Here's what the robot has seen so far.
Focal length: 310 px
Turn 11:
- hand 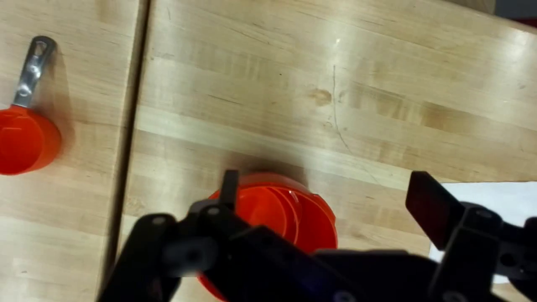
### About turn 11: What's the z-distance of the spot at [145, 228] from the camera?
10.2 cm.

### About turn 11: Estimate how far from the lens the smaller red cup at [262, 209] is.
33.3 cm.

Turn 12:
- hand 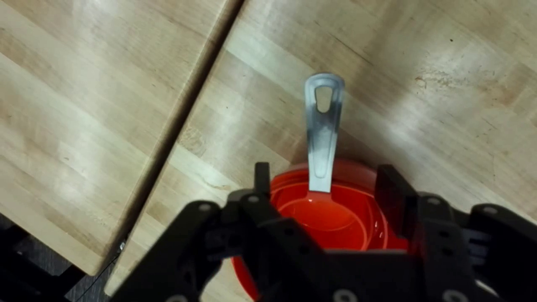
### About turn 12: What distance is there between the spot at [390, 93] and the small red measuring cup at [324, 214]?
10.7 cm.

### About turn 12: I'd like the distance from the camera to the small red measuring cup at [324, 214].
25.0 cm.

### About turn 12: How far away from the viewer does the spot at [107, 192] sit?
34.7 cm.

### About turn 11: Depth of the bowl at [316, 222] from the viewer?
29.8 cm.

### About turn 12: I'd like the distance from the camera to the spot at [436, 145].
23.6 cm.

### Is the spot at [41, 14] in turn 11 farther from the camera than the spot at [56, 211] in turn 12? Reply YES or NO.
NO.

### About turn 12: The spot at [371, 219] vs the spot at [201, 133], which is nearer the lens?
The spot at [371, 219].

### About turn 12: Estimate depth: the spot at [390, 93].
23.0 cm.

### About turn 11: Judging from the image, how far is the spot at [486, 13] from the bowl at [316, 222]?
27.4 cm.

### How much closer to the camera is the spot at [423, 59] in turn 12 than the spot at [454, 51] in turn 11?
10.5 cm.

